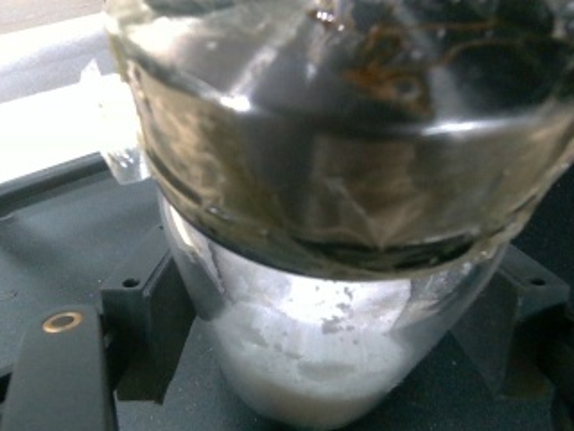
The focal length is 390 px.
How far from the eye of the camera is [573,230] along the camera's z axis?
0.533 ft

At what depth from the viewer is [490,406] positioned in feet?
0.327

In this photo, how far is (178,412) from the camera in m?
0.103

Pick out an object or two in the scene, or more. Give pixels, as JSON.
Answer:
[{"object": "glass jar", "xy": [347, 178]}]

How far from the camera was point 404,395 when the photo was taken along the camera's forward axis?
10.5cm

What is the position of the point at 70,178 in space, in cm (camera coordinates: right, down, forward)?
(-10.2, -1.7, 18.1)

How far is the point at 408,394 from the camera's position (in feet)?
0.345

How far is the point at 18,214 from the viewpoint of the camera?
0.169 meters

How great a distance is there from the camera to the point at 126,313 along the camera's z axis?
0.222ft

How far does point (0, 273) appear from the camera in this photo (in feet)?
0.494
